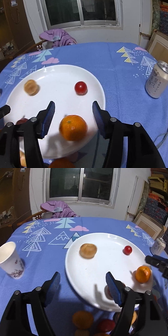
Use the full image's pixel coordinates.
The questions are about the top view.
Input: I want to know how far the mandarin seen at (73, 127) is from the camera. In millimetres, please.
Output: approx. 118 mm
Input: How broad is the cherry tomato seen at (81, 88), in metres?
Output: approx. 0.029 m
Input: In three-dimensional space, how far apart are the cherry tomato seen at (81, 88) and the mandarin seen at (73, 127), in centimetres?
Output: approx. 9.7 cm
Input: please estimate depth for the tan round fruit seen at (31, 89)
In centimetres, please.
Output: approx. 21.5 cm
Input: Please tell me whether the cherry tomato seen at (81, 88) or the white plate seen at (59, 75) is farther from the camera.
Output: the white plate
